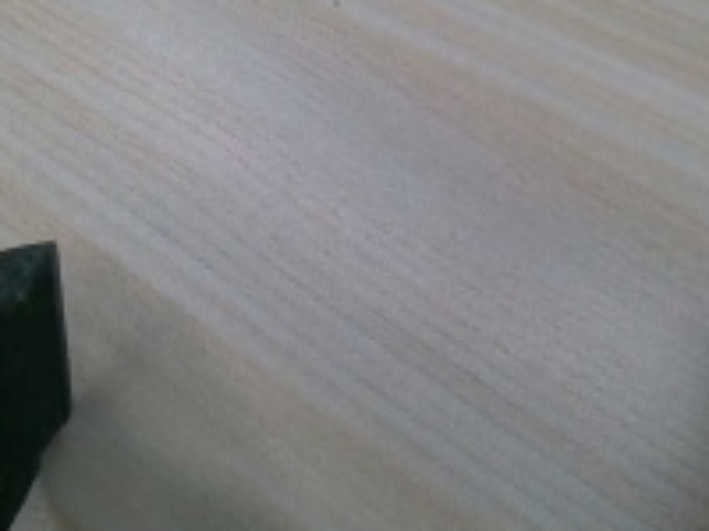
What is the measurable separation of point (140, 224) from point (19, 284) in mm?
41

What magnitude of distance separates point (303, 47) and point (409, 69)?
1.8cm

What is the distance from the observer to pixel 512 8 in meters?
0.126

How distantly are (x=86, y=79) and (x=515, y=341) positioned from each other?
77 mm

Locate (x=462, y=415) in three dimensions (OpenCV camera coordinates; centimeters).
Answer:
(1.4, 1.9, 9.9)

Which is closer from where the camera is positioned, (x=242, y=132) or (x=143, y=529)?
(x=143, y=529)

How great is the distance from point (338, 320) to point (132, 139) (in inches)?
1.67

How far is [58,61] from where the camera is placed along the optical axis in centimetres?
12.1

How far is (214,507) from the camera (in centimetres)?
9.5

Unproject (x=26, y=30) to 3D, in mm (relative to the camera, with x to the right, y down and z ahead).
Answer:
(-54, -39, 124)

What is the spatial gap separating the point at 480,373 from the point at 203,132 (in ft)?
0.177

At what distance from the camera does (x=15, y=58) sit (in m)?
0.122

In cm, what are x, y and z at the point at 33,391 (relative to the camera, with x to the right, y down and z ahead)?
(-3.1, 1.2, 7.4)

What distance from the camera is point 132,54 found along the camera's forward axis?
0.122 meters

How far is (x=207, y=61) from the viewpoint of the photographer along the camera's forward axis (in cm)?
12.1

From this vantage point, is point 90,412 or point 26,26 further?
point 26,26

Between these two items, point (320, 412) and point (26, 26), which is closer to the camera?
point (320, 412)

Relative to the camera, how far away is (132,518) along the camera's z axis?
94 mm

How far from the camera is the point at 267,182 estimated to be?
11.3 centimetres

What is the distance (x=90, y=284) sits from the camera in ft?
0.349
